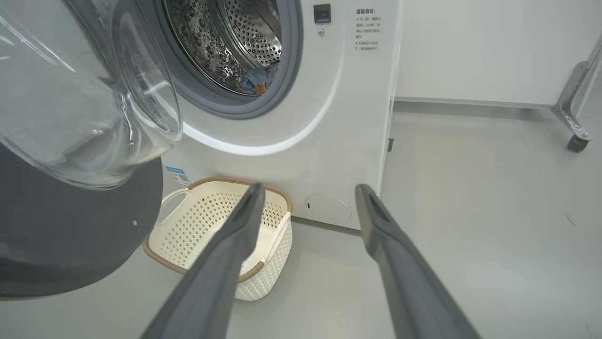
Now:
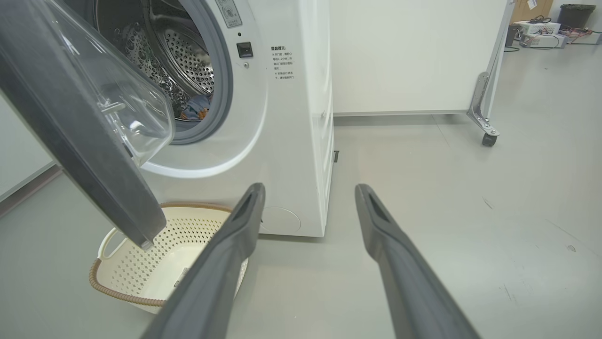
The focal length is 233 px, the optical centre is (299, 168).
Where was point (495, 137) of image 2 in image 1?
[585, 142]
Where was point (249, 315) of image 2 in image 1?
[289, 301]
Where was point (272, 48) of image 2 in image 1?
[357, 11]
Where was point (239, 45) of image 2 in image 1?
[316, 7]
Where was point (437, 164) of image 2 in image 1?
[510, 165]
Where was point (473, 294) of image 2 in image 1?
[543, 322]
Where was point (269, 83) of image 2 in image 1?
[346, 54]
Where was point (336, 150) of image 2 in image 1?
[390, 138]
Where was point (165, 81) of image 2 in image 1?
[222, 52]
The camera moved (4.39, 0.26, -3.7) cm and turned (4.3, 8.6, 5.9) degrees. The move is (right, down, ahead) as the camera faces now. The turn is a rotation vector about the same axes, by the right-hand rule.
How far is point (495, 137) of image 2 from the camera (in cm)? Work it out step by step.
Same point in image 1: (585, 142)
Lens distortion: too large to triangulate
Estimated depth ≈ 80.5 cm
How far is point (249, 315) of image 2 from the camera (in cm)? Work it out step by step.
Same point in image 1: (289, 301)
Lens distortion: small
Corrected for the turn = (289, 301) rotated by (-4.3, -8.6, -5.9) degrees = (268, 330)
Parallax in x = 268 - 249 = 19 px
Pixels from centre = 268 - 299 = -31 px
Depth = (focal length * move right - pixels from centre * move ahead) / parallax = (233 * 4.39 - (-31) * (-3.7)) / 19 = (1022.87 - 114.7) / 19 = 908.17 / 19 = 47.8 cm
